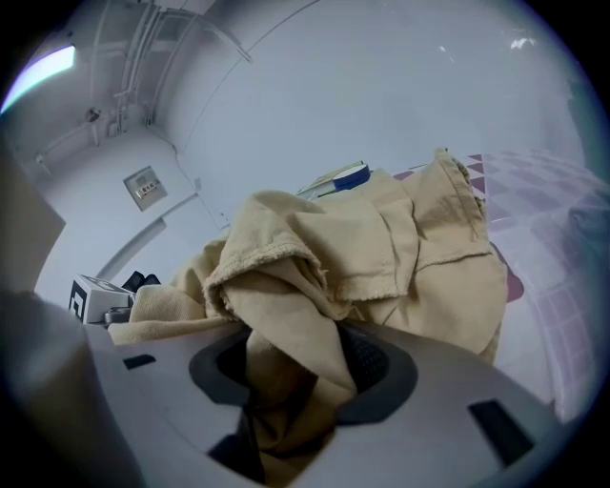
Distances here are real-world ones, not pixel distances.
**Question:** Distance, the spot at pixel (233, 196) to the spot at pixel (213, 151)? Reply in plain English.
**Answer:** A straight line from the spot at pixel (233, 196) to the spot at pixel (213, 151) would be 0.64 m long.

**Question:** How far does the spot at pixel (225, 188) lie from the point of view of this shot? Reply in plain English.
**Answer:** The depth of the spot at pixel (225, 188) is 1.70 m.

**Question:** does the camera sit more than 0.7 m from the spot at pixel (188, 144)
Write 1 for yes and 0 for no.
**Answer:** 1

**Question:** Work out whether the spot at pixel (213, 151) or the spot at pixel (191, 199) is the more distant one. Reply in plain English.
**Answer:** In terms of distance to the camera, between the spot at pixel (213, 151) and the spot at pixel (191, 199) the larger belongs to the spot at pixel (191, 199).

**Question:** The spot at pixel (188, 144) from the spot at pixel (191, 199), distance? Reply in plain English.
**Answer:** Taking depth into account, the spot at pixel (188, 144) and the spot at pixel (191, 199) are 0.81 m apart.

